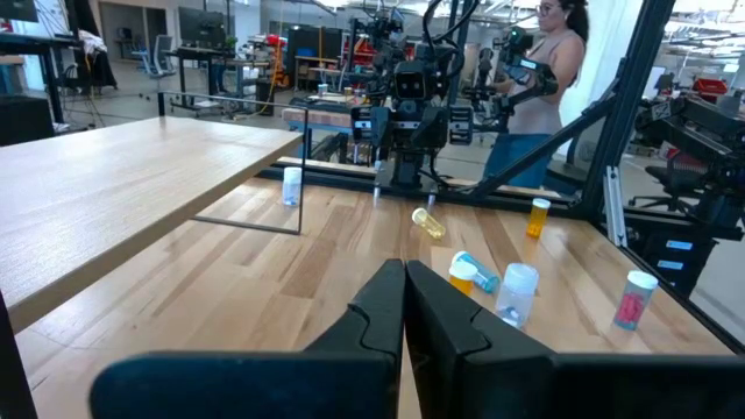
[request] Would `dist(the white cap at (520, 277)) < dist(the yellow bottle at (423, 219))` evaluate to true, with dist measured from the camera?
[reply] Yes
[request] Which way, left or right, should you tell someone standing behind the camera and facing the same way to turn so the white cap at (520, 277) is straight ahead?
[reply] Right
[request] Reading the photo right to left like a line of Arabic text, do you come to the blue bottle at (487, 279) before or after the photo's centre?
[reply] Before
